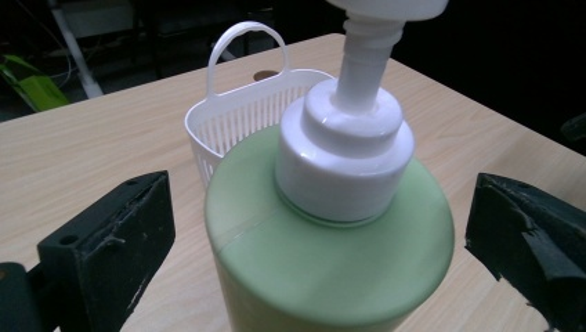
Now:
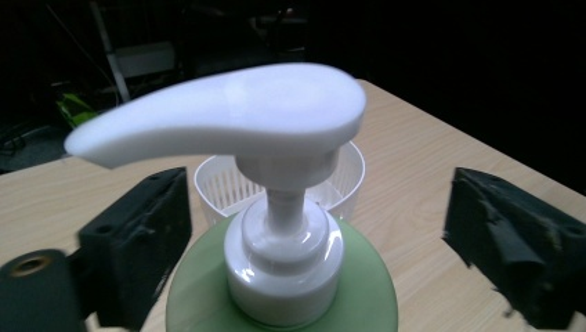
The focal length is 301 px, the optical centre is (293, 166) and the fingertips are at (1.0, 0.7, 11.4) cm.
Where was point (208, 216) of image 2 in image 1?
[202, 164]
